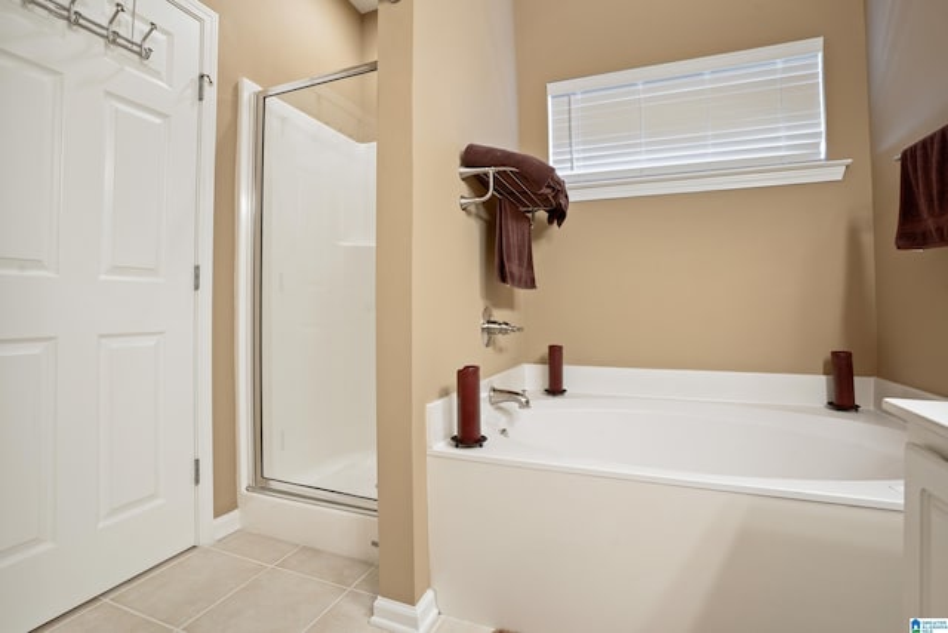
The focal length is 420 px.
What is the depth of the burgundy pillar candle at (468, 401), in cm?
136.7
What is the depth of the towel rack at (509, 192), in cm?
165.0
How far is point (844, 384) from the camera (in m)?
1.770
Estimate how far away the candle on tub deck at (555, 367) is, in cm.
218.2
